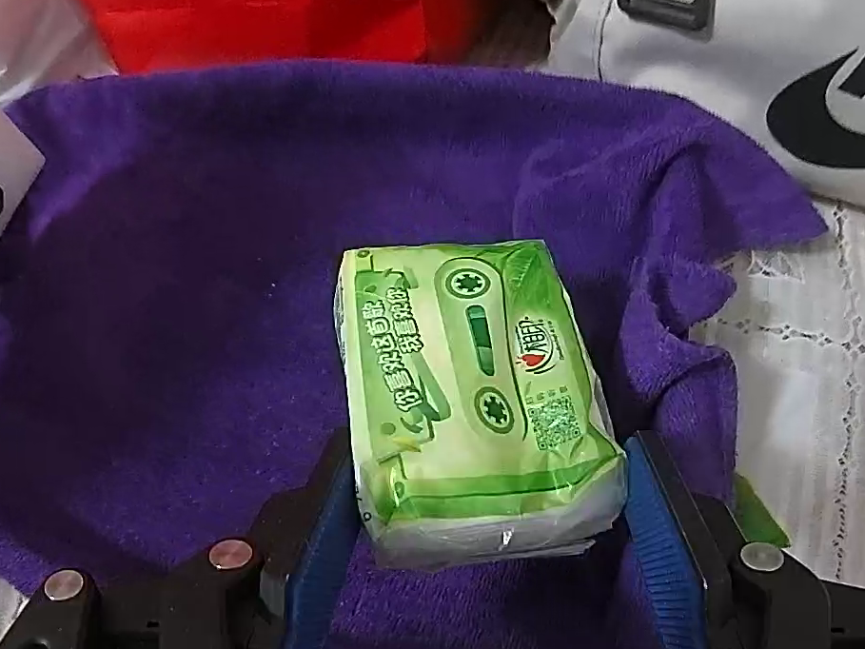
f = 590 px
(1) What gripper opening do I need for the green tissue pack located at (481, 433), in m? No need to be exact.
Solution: 0.05
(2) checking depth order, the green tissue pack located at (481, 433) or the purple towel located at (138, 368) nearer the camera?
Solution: green tissue pack
